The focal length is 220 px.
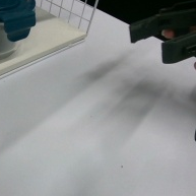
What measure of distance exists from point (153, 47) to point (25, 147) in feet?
1.305

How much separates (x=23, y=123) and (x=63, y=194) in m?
0.085

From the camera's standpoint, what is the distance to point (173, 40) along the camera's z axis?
0.223 m

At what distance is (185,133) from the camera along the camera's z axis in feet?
1.026

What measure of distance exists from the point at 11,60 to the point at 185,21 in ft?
0.751

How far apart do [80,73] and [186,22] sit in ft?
0.515

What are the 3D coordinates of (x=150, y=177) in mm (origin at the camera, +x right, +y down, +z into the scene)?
(53, 81, 238)

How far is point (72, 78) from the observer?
32.2cm

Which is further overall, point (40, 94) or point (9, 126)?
point (40, 94)

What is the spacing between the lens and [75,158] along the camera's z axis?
0.223 meters

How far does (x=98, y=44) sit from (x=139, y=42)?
0.398ft

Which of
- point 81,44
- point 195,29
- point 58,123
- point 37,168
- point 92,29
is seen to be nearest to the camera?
point 37,168

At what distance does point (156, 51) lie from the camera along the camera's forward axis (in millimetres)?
504

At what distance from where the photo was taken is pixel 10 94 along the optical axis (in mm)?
256

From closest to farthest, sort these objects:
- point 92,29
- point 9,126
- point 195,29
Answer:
point 9,126 < point 195,29 < point 92,29

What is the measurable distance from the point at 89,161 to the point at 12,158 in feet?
0.250

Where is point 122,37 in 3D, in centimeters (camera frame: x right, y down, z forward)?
(5.3, -13.8, 50.3)

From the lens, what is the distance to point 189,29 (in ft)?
0.966

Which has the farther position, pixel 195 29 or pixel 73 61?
pixel 73 61

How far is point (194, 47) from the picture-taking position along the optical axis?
227mm

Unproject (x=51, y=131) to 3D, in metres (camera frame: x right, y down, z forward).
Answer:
(-0.051, 0.037, 0.237)

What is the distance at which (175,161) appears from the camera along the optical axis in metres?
0.267

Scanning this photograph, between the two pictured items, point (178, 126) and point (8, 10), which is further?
point (178, 126)
